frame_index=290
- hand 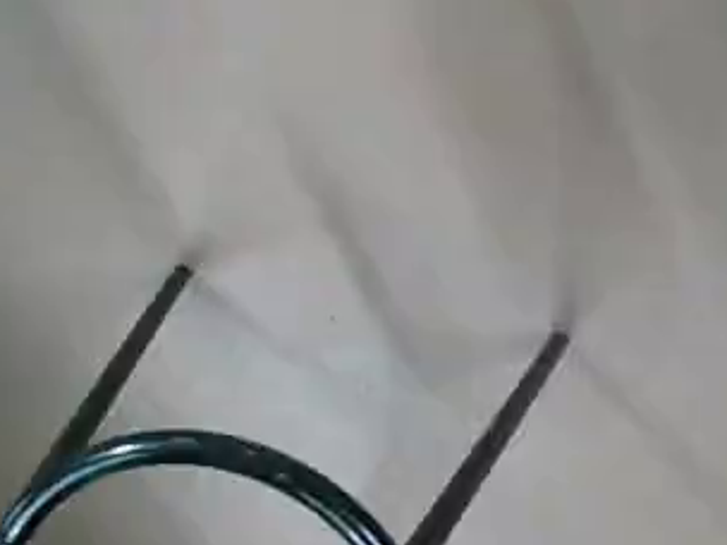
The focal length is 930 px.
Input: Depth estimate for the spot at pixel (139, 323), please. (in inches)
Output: 11.1 in
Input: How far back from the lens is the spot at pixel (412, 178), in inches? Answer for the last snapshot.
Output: 10.1 in
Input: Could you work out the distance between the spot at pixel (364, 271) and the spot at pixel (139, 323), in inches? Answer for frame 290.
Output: 2.8 in
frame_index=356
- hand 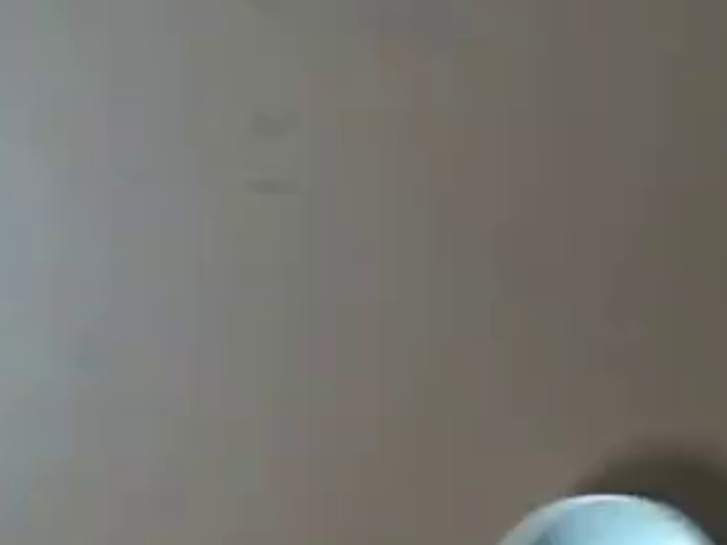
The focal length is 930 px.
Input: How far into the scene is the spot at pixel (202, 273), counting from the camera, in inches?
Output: 11.8 in
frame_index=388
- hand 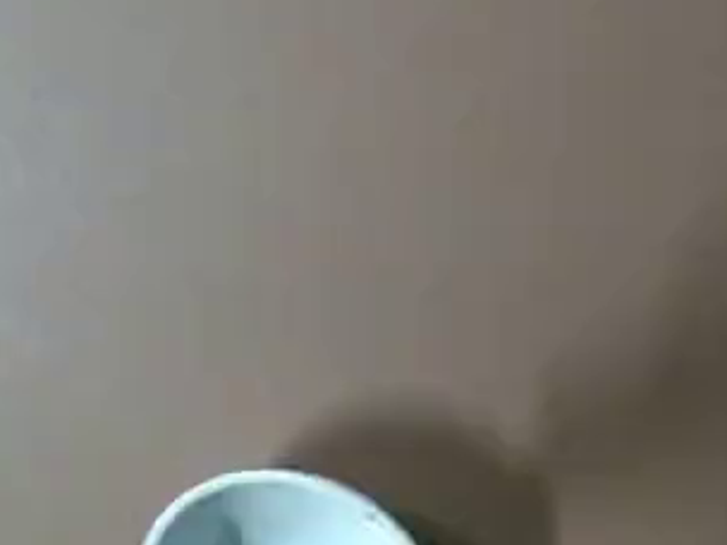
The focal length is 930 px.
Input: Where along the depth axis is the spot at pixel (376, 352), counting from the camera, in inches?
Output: 7.7 in
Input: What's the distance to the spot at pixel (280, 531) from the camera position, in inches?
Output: 8.1 in
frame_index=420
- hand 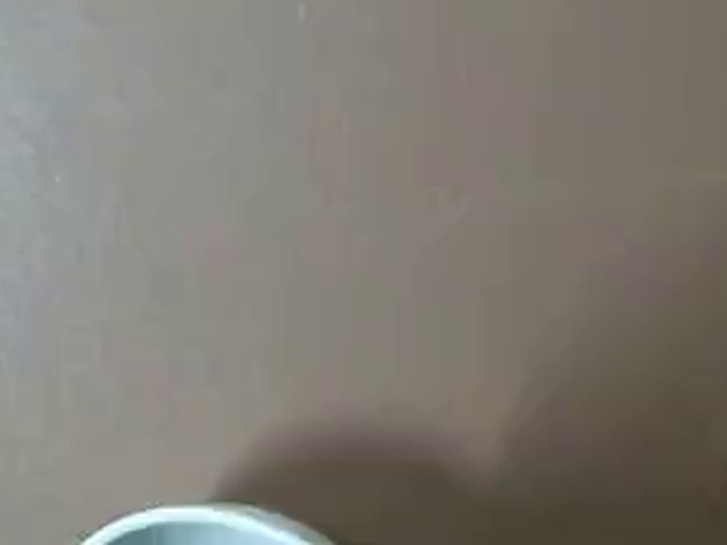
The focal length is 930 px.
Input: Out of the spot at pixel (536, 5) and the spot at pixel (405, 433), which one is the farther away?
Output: the spot at pixel (405, 433)
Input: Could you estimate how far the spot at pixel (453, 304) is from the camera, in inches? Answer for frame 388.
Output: 7.5 in
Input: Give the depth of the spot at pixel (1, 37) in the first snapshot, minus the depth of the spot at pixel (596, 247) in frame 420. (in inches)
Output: 5.1 in
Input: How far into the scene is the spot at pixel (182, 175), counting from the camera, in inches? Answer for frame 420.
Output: 6.0 in
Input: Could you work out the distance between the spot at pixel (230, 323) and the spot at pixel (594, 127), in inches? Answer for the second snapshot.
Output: 5.1 in
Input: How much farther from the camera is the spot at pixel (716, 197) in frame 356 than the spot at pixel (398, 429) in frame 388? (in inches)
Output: 2.7 in
